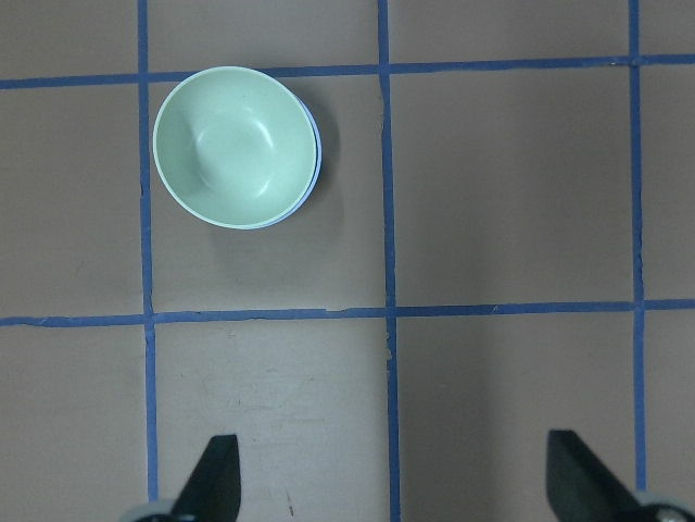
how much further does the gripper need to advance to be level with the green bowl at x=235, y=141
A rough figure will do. 35cm
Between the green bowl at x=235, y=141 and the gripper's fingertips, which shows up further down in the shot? the gripper's fingertips
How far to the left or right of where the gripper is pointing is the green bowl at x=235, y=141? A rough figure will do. 13cm left
